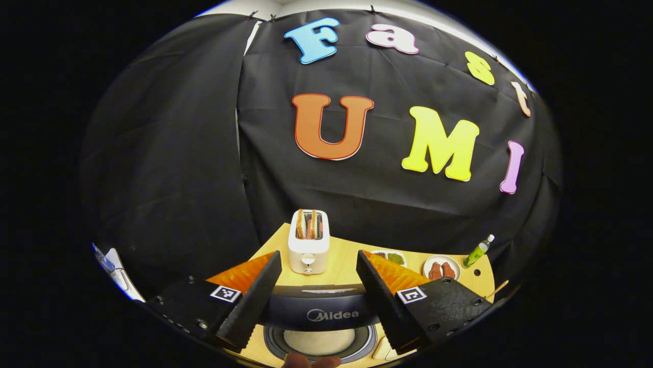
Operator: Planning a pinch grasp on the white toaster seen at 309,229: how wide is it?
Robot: 10.9 cm
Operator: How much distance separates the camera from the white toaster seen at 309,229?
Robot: 46.2 cm
